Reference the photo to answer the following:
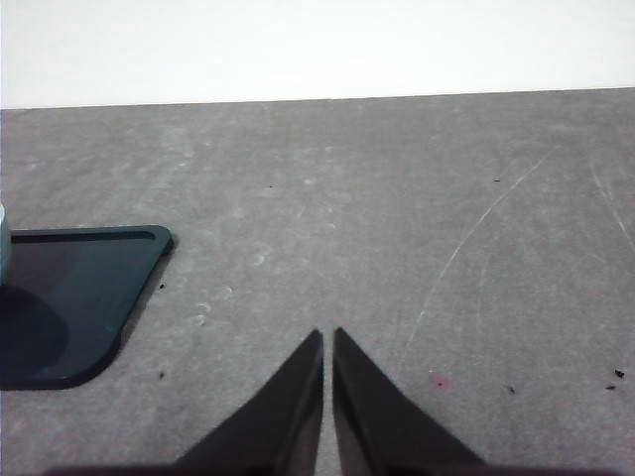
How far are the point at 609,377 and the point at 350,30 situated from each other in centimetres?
53.9

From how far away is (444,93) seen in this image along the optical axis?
0.666 metres

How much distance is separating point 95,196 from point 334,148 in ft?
0.855

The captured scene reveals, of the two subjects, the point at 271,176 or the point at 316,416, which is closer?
the point at 316,416

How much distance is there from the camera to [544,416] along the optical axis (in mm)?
229

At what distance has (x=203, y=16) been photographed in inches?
24.48

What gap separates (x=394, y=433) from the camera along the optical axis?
7.3 centimetres

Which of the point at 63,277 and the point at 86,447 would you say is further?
the point at 63,277

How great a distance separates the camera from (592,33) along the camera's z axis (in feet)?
2.012

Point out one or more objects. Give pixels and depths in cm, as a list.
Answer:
- black tray (69,298): 31.8 cm

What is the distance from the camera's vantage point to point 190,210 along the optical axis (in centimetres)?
41.9

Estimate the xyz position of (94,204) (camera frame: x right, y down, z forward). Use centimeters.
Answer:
(-22.4, -3.1, 43.6)

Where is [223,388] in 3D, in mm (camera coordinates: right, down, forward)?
(-57, 85, 252)

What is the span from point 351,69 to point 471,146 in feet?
0.772

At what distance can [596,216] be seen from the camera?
1.249 ft

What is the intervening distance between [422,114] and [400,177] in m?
0.190

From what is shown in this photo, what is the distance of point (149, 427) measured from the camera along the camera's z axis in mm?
233

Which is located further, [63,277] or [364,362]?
[63,277]
